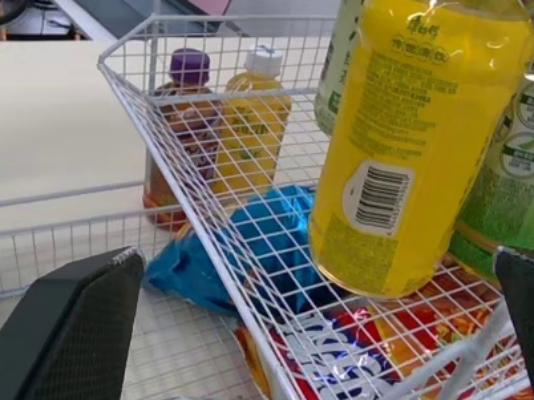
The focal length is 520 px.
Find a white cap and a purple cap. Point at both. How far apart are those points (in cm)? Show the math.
White cap: pixel (263, 60), depth ≈ 39.6 cm
Purple cap: pixel (190, 63), depth ≈ 34.2 cm
Difference in the image plane ≈ 4.9 cm
Depth difference = 39.6 − 34.2 = 5.4 cm
Distance = √(difference in the image plane² + depth difference²) = √(4.9² + 5.4²) = 7.3 cm
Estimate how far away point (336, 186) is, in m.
0.197
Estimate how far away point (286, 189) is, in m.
0.339
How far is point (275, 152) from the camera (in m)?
0.432
